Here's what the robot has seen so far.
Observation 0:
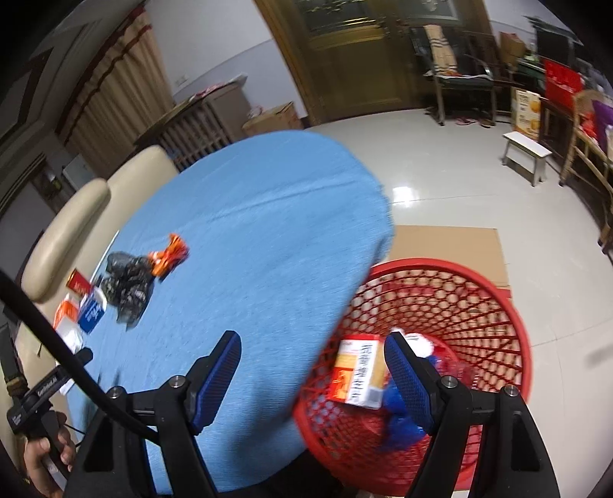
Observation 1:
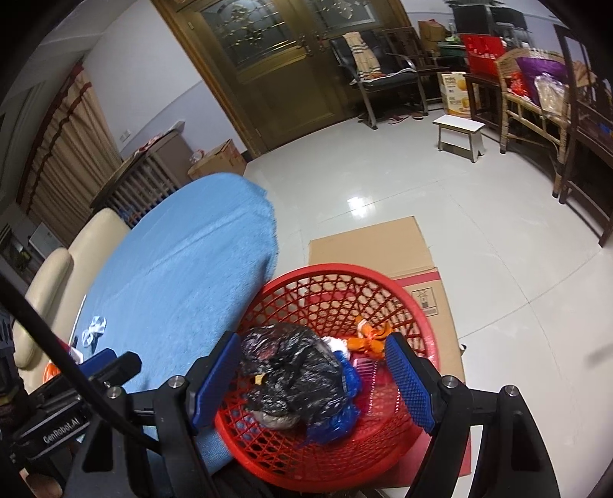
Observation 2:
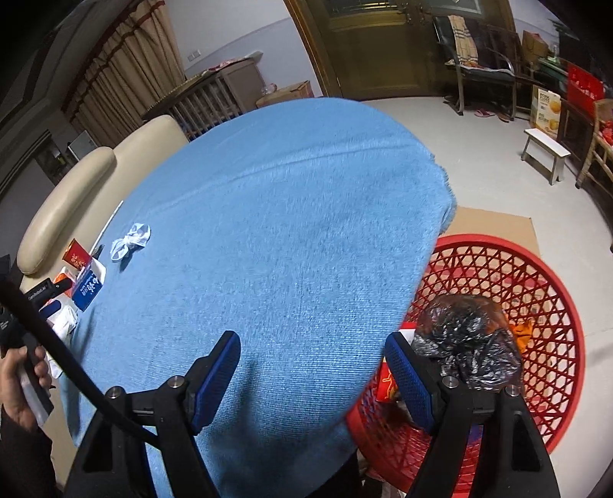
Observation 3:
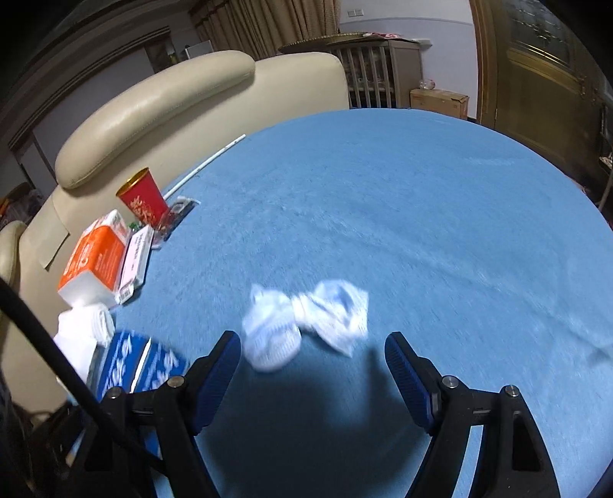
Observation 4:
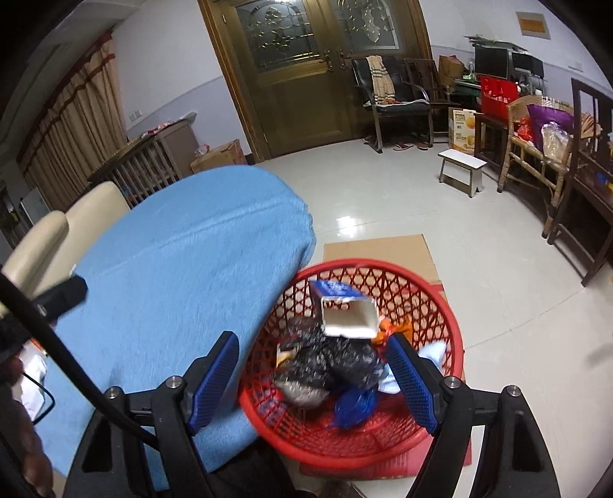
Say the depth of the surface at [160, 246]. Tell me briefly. It's 37.9 cm away.
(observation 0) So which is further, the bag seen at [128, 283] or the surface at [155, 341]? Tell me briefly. The bag seen at [128, 283] is the more distant one.
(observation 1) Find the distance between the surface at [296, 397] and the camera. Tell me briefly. Estimated at 19.5 cm.
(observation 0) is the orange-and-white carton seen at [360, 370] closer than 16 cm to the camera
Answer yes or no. no
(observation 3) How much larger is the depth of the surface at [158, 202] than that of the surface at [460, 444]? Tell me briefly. 26.9 cm farther.
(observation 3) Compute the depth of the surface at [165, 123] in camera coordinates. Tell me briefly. Its depth is about 35.8 cm.
